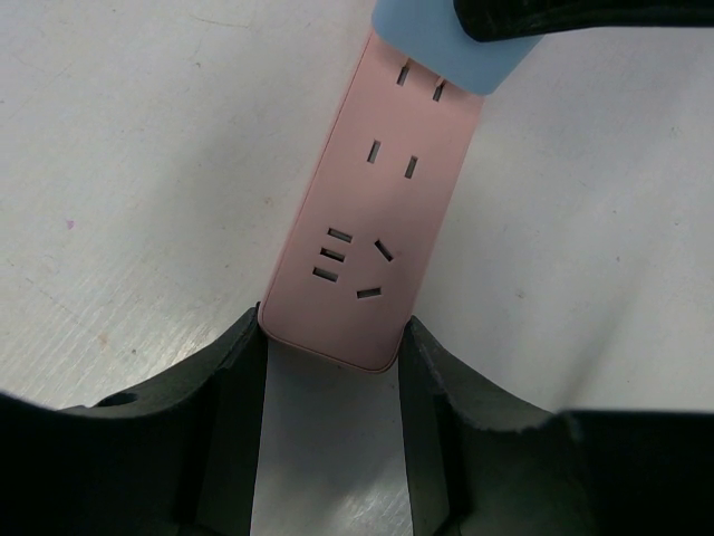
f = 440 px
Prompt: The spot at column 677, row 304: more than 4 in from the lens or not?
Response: Yes

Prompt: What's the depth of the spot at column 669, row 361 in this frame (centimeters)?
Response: Around 17.3 cm

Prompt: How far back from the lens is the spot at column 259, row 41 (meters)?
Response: Around 0.163 m

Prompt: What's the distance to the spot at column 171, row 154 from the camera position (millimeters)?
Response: Around 154 mm

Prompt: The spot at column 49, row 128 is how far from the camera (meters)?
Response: Around 0.150 m

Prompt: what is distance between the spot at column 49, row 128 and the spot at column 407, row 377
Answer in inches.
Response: Around 5.8 in

